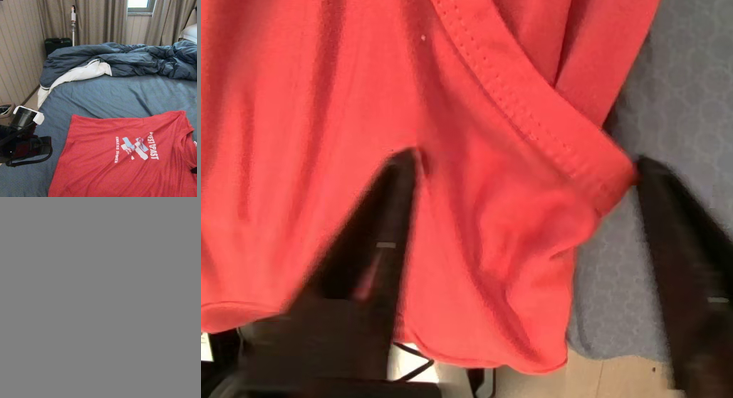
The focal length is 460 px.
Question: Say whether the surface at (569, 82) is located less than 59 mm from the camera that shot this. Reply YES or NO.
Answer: NO

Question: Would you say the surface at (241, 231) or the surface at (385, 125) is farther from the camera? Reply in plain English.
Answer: The farther one is the surface at (241, 231).

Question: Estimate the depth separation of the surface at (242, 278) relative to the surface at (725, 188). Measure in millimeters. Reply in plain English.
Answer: About 43 mm further away.

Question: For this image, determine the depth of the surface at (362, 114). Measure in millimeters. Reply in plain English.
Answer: The depth is 138 mm.

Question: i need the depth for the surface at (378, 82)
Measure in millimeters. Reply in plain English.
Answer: It's about 131 mm away.

